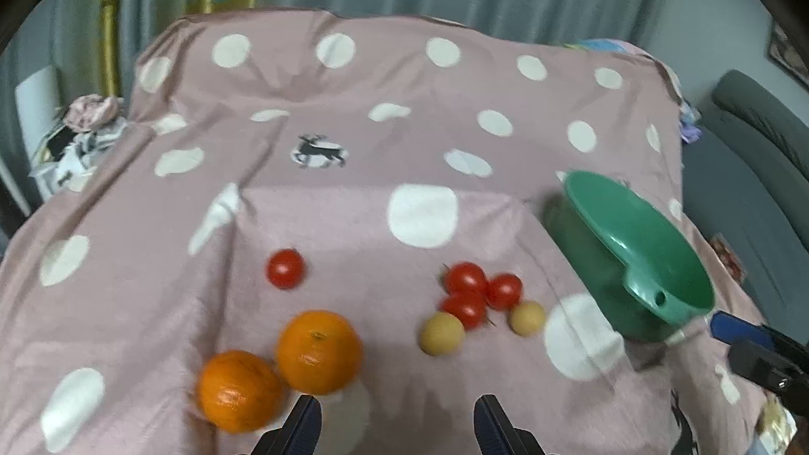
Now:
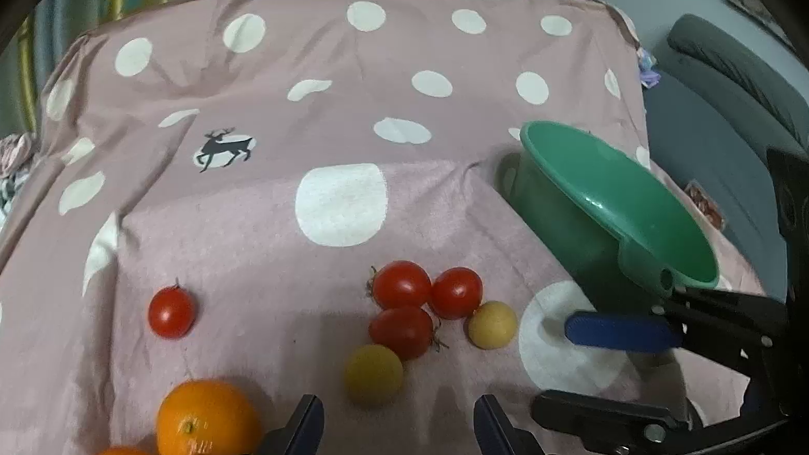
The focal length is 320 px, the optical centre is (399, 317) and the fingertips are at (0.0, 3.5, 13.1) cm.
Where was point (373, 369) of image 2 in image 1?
[445, 328]
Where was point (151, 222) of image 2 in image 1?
[268, 198]
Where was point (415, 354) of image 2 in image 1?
[471, 327]
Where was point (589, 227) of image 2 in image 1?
[606, 256]
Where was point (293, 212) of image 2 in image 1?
[386, 215]
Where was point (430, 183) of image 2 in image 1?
[490, 209]
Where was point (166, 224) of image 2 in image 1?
[281, 203]
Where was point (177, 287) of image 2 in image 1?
[294, 250]
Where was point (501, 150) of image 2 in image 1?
[547, 190]
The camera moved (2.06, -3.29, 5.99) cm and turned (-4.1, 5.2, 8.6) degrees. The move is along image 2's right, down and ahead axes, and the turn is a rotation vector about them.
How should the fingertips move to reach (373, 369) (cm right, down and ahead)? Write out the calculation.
Same point in image 1: (445, 328)
Lens distortion: small
Corrected for the turn = (445, 328) rotated by (4.1, -5.2, -8.6) degrees = (415, 300)
Disparity in y = 300 - 369 = -69 px
Pixels from centre = 300 - 317 = -17 px
Depth = (focal length * move down - pixels from centre * move ahead) / disparity = (320 * (-3.29) - (-17) * 5.99) / (-69) = (-1052.8 - (-101.83)) / (-69) = -950.97 / (-69) = 13.8 cm
Right of the camera = (x - centre x) * depth / focal length = (373 - 399) * 13.8 / 320 = -1.1 cm
Down from the camera = (y - centre y) * depth / focal length = (369 - 317) * 13.8 / 320 = 2.2 cm
Offset = (right, down, depth) - fingertips = (-1.1, 2.2, 13.8) - (0.0, 3.5, 13.1) = (-1.1, -1.3, 0.7) cm
Between the fingers? maybe
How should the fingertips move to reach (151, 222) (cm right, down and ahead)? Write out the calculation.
Same point in image 1: (268, 198)
Lens distortion: too large to triangulate
Depth: about 15.9 cm
Right of the camera: about -16.6 cm
Down from the camera: about -6.4 cm
Offset = (right, down, depth) - fingertips = (-16.6, -6.4, 15.9) - (0.0, 3.5, 13.1) = (-16.6, -9.9, 2.8) cm
Between the fingers? no
